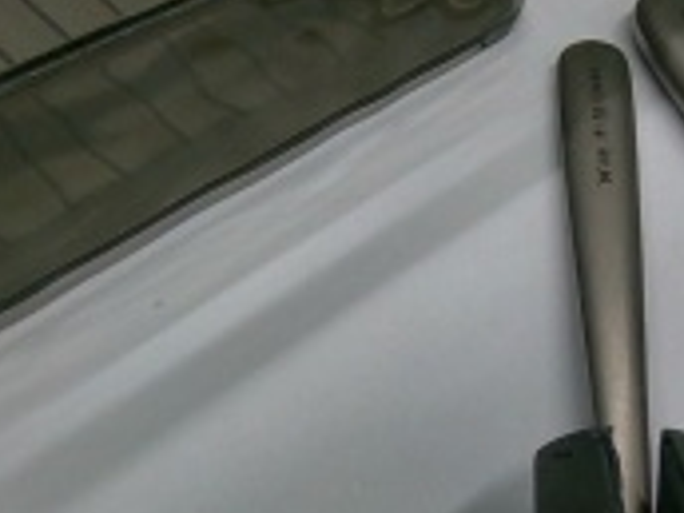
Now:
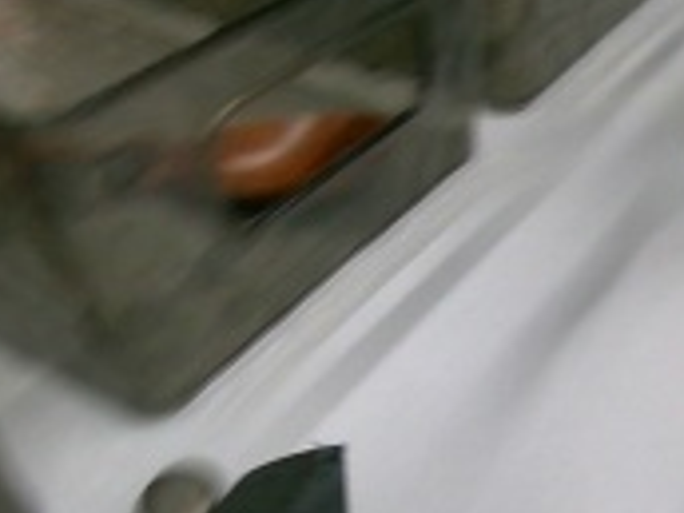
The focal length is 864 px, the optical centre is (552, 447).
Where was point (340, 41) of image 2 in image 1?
out of view
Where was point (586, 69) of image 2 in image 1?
out of view
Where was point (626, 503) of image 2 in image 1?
out of view
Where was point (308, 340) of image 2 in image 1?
out of view
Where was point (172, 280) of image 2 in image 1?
out of view
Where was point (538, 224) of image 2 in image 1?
out of view
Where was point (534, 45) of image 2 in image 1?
out of view
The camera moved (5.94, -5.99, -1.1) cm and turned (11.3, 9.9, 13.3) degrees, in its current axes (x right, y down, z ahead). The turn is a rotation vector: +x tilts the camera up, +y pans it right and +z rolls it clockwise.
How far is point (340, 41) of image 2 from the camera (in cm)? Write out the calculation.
Match in image 1: out of view, so can't triangulate
Estimated depth ≈ 20.3 cm
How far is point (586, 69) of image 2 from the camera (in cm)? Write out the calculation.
Match in image 1: out of view, so can't triangulate
Estimated depth ≈ 33.8 cm
